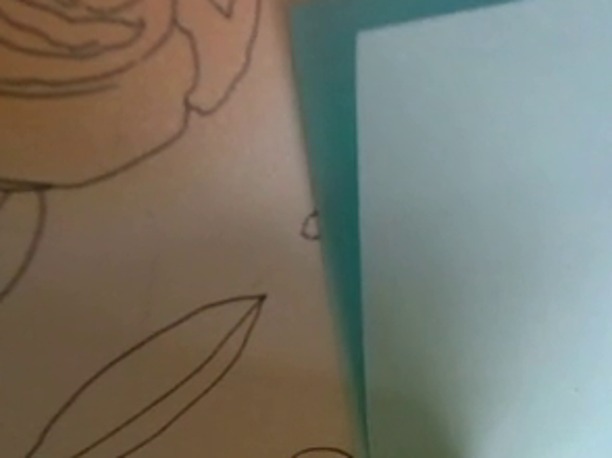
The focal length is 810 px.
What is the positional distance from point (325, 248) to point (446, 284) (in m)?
0.014

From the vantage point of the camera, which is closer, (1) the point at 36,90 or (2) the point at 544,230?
(1) the point at 36,90

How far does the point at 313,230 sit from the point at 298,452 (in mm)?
22

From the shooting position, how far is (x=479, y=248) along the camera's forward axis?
73 millimetres

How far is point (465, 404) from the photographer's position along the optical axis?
8.3cm

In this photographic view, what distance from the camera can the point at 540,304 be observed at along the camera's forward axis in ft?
0.265

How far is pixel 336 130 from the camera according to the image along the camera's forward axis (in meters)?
0.061

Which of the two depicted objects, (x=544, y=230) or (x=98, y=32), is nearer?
(x=98, y=32)

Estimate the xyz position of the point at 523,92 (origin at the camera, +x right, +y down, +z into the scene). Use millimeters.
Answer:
(18, -11, 66)

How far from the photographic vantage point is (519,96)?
0.218 ft

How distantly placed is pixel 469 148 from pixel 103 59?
1.19 inches

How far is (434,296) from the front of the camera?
0.240ft

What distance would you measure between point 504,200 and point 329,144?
0.063ft

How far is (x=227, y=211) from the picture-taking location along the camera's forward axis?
0.060 meters

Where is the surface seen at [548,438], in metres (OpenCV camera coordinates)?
(0.029, 0.025, 0.094)

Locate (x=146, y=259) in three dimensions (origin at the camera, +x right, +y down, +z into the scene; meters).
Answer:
(-0.011, 0.002, 0.058)

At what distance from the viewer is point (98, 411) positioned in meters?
0.061

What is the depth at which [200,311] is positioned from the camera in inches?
2.44

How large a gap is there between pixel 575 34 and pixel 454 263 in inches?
0.88
